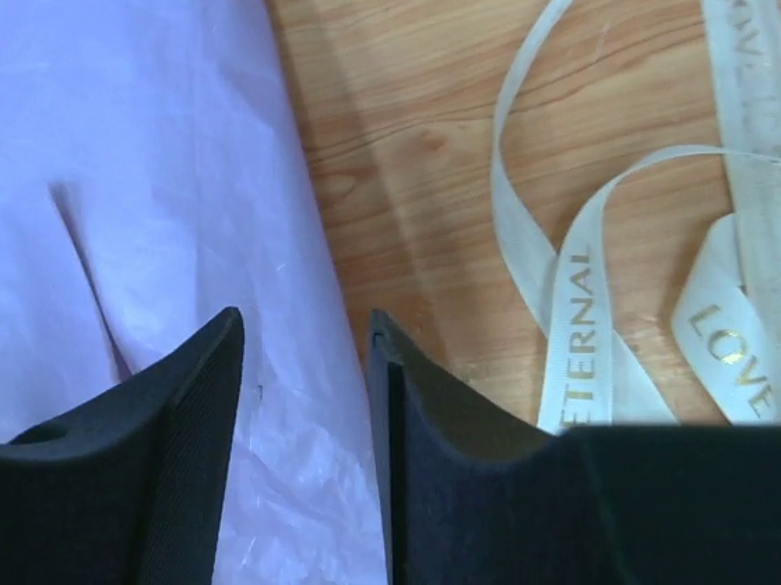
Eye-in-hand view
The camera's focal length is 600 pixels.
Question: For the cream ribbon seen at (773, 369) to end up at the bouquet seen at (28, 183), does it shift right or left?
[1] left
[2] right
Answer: [1]

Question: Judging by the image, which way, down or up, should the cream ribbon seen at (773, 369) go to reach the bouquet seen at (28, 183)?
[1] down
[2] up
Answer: [2]

